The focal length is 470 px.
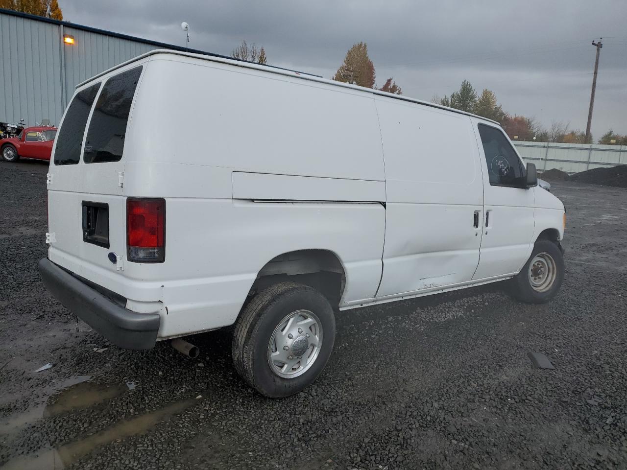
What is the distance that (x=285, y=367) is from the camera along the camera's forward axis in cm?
332

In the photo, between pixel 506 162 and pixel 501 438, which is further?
pixel 506 162

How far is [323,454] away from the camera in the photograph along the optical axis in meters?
2.75

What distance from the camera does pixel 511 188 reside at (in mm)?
4969

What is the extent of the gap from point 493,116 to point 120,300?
70.7 m

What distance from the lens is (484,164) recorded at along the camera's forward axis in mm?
4711

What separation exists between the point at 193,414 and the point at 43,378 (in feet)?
4.11

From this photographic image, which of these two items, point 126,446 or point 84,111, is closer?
point 126,446

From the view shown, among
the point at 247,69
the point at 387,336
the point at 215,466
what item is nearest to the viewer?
the point at 215,466

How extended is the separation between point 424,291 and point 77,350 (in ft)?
9.95

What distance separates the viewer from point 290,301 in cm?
320

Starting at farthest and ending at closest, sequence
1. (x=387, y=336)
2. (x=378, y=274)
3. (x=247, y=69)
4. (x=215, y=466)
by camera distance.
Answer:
(x=387, y=336)
(x=378, y=274)
(x=247, y=69)
(x=215, y=466)

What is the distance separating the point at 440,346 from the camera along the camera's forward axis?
4.35 metres

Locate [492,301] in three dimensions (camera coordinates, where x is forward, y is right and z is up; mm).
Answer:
(5770, 2184, -812)

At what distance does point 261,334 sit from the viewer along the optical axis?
10.1 ft

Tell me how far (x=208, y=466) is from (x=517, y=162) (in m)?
4.34

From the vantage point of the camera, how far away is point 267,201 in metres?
3.07

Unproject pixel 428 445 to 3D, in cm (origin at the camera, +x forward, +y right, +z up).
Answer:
(287, 70, -128)

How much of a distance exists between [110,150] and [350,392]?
235 cm

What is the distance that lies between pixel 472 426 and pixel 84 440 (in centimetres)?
240

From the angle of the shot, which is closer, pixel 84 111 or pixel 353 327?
pixel 84 111

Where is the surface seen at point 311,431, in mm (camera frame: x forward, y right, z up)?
(2963, -11, -1235)

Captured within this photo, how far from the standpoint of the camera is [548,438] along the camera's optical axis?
2990mm
